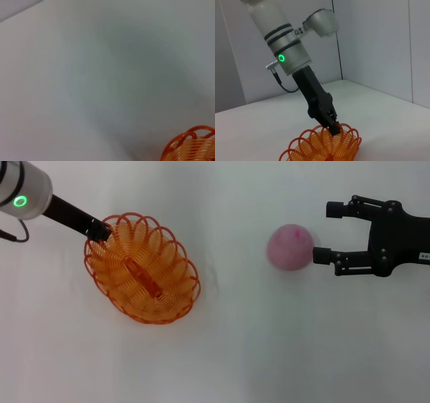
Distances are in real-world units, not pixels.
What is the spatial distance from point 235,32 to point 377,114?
0.55m

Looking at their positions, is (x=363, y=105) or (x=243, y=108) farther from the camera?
(x=243, y=108)

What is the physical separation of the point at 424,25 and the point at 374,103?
0.26m

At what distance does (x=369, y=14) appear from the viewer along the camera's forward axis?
746mm

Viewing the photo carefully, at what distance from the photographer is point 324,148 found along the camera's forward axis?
1.559 ft

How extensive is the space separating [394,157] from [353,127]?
0.497 feet

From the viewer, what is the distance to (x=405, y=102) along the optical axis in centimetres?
68.8

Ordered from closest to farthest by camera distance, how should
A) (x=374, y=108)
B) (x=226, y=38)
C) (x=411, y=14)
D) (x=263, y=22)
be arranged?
(x=263, y=22)
(x=411, y=14)
(x=374, y=108)
(x=226, y=38)

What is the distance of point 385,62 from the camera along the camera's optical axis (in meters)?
0.74

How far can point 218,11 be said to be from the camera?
1.09m

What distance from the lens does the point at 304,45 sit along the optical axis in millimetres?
935

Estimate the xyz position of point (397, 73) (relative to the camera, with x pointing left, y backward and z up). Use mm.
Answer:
(-221, -700, 22)

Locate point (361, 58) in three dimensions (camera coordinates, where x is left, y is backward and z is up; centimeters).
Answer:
(-14.0, -85.7, 8.1)

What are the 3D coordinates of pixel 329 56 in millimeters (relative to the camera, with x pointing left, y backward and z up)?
(-29, -987, 100)

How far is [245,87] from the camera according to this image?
2.894 ft

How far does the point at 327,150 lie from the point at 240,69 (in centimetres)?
52.6

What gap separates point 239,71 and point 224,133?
0.876 ft

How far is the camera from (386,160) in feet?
1.46

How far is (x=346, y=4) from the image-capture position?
85.3 centimetres

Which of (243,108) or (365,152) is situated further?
(243,108)

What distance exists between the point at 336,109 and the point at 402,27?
0.30 m

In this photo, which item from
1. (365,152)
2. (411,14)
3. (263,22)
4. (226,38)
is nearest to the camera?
(263,22)

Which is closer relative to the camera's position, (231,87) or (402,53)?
(402,53)
